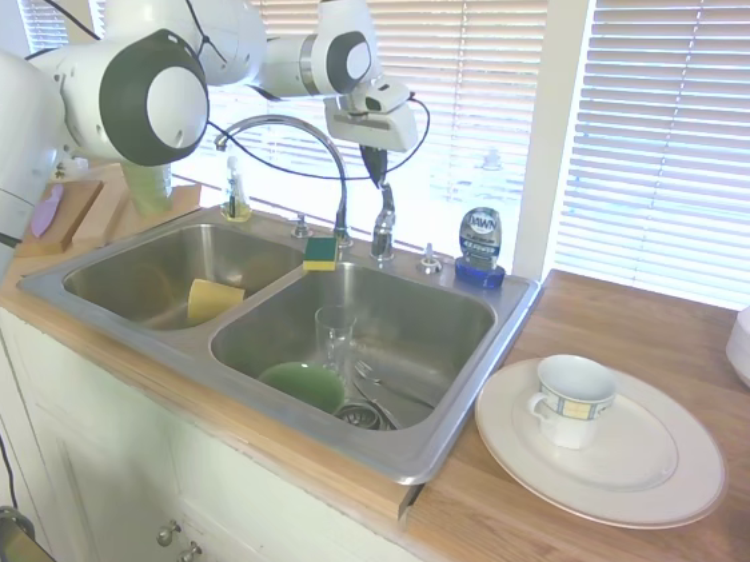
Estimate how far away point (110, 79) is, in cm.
42.0
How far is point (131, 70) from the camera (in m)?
0.419
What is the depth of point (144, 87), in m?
0.420
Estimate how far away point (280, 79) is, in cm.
79.6
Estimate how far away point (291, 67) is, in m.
0.778
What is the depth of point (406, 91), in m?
0.851
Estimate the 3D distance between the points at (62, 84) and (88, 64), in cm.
3.1
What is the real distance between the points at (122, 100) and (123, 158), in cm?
5.8
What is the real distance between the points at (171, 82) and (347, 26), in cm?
42.7
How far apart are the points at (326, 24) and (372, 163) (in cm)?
27.6
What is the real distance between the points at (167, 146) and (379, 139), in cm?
52.1
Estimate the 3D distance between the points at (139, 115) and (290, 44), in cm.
42.5
